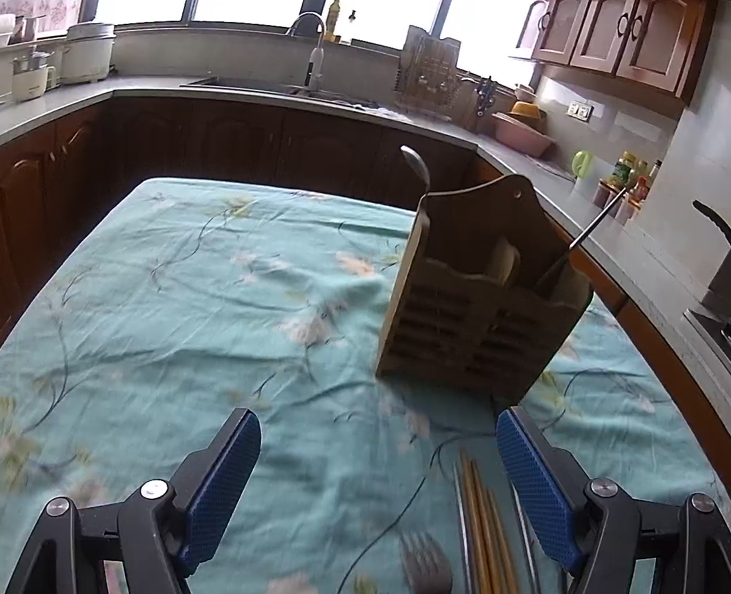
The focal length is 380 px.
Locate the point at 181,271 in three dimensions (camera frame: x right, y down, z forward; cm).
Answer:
(-20.8, -3.1, 39.1)

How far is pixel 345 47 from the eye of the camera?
1597 mm

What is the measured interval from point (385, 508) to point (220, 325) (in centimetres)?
22.1

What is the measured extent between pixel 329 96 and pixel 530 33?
3.838 ft

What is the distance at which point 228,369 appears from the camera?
303mm

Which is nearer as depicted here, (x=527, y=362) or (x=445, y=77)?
(x=527, y=362)

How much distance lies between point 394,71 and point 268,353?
1847 millimetres

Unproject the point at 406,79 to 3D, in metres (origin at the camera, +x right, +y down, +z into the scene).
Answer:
(0.195, -1.094, 1.665)

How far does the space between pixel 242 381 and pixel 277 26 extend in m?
1.97

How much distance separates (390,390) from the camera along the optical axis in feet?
1.08

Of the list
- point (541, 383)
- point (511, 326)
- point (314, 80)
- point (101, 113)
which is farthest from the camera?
point (314, 80)

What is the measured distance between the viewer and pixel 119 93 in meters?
1.10

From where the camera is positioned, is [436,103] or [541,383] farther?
[436,103]

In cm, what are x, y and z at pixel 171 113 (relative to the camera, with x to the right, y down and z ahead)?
(-75.5, -71.5, 120.1)

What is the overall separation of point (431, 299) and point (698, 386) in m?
0.53

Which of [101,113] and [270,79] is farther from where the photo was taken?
[270,79]

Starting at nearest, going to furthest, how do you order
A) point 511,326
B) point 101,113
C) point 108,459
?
point 108,459
point 511,326
point 101,113

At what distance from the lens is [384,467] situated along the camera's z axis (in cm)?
26.6

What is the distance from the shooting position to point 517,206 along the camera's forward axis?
309 millimetres

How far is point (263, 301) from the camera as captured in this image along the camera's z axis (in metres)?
0.38

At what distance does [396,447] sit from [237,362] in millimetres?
153

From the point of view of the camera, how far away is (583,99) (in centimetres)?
150.0

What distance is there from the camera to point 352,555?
204 millimetres
